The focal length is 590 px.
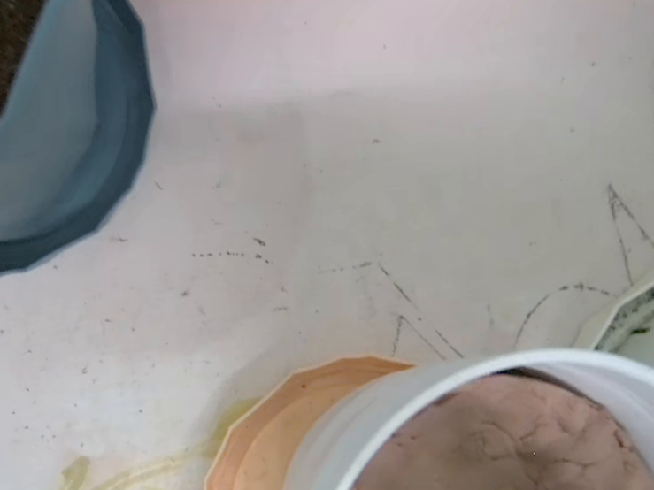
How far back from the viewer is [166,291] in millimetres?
249

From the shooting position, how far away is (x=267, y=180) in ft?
0.864

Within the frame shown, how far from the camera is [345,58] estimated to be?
27.7 centimetres

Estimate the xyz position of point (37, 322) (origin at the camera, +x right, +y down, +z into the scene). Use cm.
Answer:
(-12.4, 3.1, 23.6)

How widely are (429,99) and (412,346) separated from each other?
103mm

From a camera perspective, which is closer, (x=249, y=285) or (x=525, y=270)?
(x=249, y=285)

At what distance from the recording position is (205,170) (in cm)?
25.8

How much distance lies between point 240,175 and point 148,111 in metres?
0.047

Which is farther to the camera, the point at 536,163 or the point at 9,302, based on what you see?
the point at 536,163

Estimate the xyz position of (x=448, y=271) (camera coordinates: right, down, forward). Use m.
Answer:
(0.050, 0.012, 0.277)

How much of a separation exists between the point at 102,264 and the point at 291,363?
0.300 feet

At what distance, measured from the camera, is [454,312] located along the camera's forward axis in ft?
0.905

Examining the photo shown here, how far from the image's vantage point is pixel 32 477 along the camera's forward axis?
0.229 meters

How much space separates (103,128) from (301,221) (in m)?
0.091

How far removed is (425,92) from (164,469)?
19.3 cm

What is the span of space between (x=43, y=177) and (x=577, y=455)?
0.558ft

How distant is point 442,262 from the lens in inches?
10.90

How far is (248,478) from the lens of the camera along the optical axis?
24.7cm

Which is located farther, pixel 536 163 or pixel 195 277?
pixel 536 163

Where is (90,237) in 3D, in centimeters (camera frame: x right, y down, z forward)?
(-10.3, -0.3, 24.4)

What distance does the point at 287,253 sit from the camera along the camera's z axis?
26.2 cm
